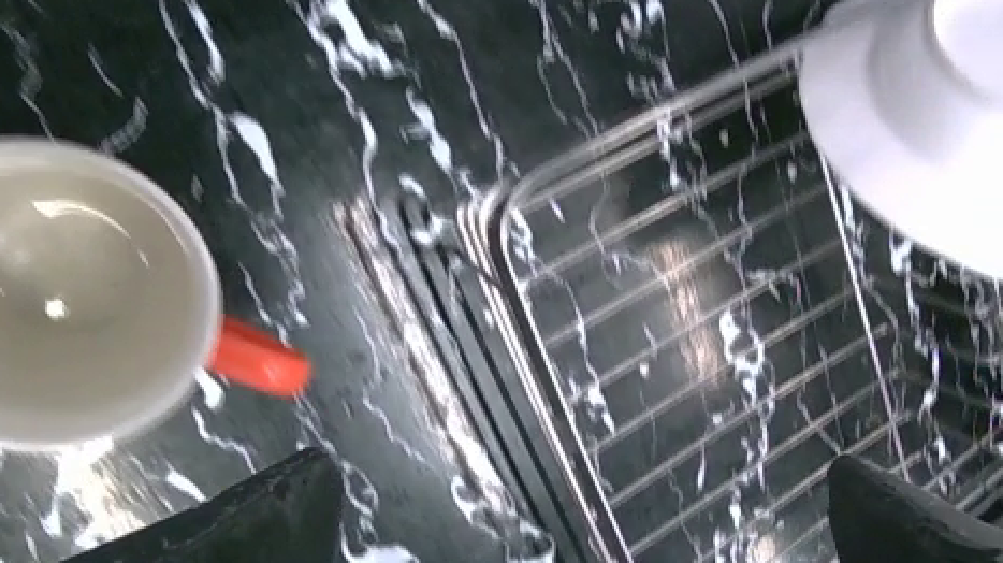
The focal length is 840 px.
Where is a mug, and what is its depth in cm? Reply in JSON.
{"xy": [67, 321], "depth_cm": 30.3}
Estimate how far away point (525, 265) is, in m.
0.392
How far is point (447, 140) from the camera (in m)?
0.364
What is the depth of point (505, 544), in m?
0.413
